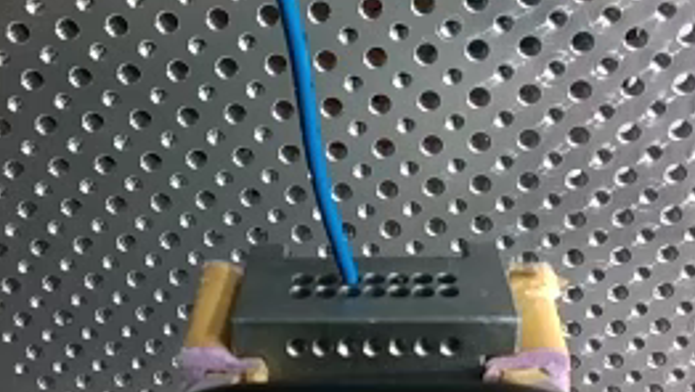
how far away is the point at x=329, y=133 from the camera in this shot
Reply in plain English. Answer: 32.8cm or so.
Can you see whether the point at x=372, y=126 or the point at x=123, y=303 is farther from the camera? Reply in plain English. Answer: The point at x=123, y=303 sits farther back.
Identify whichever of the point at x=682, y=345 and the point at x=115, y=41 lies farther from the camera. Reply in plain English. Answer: The point at x=682, y=345, by depth.
